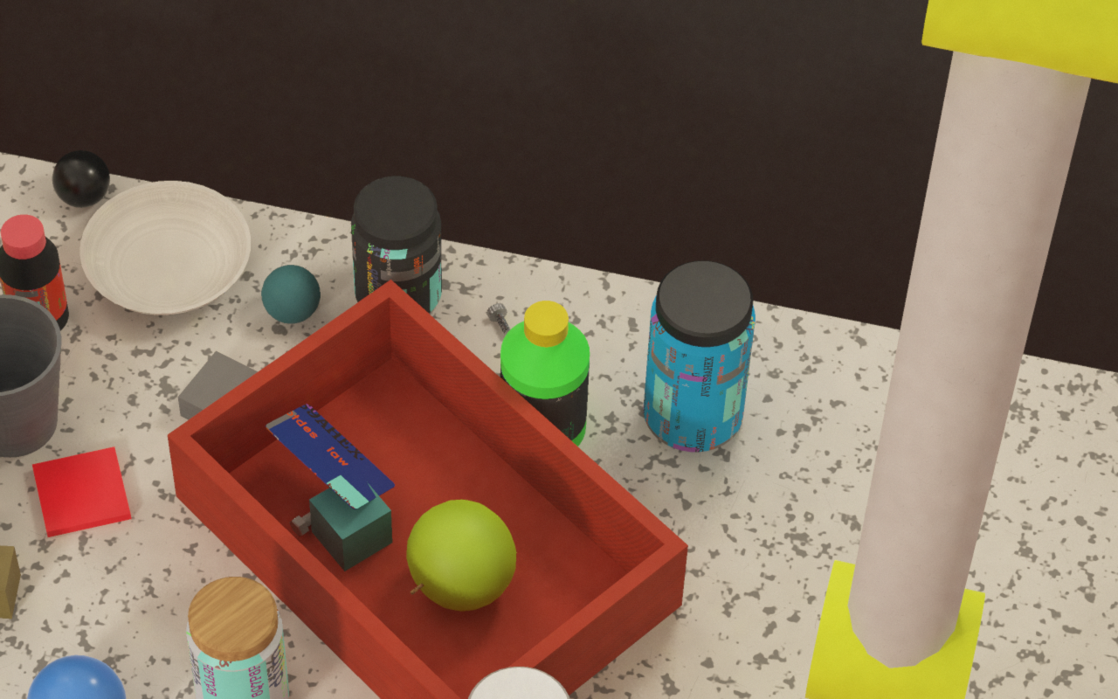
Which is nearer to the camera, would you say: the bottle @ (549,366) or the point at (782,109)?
the bottle @ (549,366)
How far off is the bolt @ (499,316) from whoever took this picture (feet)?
7.0 ft
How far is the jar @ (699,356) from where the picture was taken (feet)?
6.5 ft
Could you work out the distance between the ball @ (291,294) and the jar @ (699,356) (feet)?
1.0 ft
